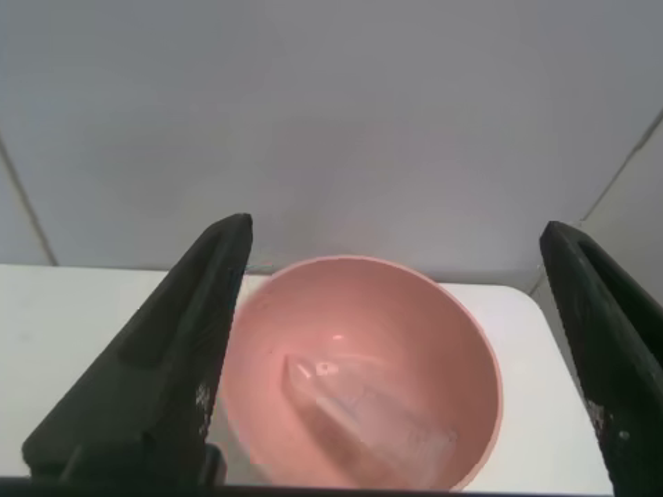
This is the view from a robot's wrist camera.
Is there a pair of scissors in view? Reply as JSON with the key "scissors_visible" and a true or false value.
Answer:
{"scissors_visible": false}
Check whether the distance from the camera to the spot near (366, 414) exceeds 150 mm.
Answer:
yep
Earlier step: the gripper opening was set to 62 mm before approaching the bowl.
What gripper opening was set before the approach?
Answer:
The gripper opening was set to 62 mm.
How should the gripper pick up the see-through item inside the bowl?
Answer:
Grip it gently, and avoid knocking the bowl's rim on the way in or out.
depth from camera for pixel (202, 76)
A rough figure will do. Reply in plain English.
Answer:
About 243 mm from the camera.
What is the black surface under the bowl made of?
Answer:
The surface is white, not black; its material isn't clear.
